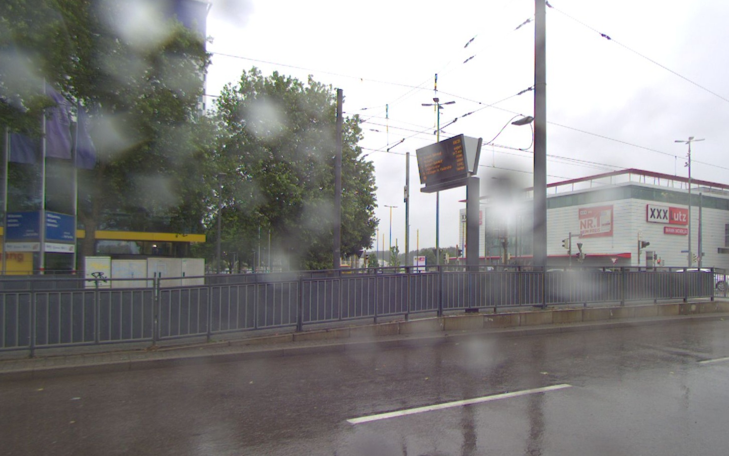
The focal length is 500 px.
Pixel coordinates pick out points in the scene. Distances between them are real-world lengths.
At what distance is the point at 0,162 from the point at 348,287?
3161cm

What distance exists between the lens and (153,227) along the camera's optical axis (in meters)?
53.3

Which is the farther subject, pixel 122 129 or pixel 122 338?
pixel 122 129

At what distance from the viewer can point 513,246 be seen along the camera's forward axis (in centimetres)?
2725

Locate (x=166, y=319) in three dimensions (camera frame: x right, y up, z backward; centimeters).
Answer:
(-282, -127, -725)

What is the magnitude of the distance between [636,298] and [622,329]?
135 cm

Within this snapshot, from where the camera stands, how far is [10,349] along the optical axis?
659 cm

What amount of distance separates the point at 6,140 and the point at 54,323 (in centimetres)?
2807

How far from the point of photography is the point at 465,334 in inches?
352

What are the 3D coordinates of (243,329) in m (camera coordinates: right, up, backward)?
(-1.92, -1.56, -8.00)

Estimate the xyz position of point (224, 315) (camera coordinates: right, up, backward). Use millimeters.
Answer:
(-2122, -1285, -7640)

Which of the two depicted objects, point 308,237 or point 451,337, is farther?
point 308,237

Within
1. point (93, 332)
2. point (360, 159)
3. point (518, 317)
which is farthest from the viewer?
point (360, 159)

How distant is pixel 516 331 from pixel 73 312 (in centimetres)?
746

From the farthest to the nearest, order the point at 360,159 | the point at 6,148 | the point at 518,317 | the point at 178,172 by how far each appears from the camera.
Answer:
1. the point at 360,159
2. the point at 178,172
3. the point at 6,148
4. the point at 518,317

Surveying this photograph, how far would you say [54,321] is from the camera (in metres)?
6.69

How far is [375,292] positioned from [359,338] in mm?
993

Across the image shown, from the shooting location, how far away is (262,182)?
38507 millimetres

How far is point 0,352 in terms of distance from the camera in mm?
6454

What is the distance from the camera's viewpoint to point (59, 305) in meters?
6.72

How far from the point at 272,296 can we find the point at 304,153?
3206cm

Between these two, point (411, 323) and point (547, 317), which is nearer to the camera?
point (411, 323)

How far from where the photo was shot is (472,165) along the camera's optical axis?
1036 centimetres
